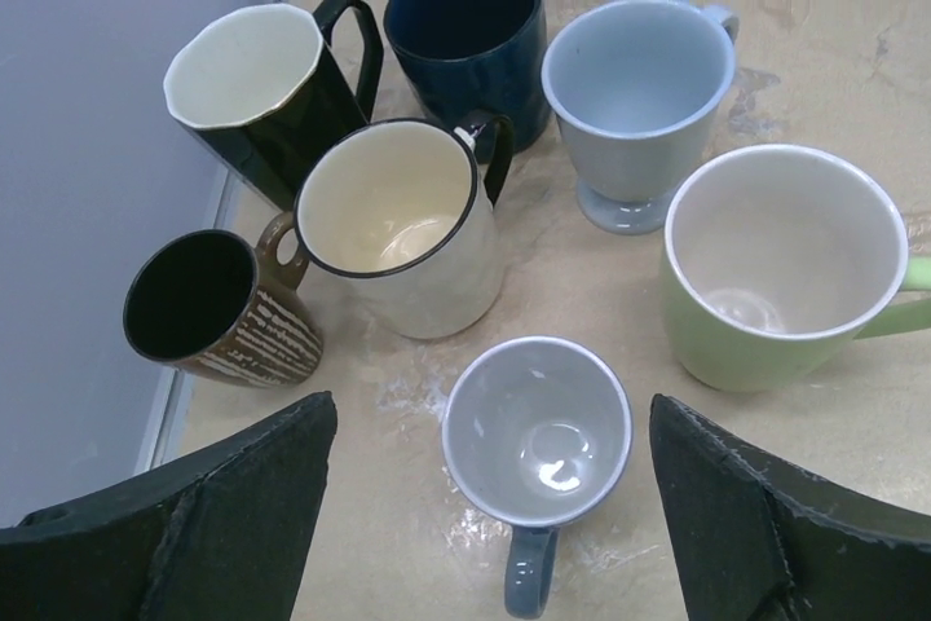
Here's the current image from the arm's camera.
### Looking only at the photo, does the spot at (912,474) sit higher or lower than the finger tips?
The spot at (912,474) is lower in the photo.

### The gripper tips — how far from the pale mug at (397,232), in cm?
21.1cm away.

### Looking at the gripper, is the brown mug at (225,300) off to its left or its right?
Easy: left.

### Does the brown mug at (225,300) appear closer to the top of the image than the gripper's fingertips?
Yes.

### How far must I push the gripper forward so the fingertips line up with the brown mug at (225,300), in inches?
That'd be 4.5in.

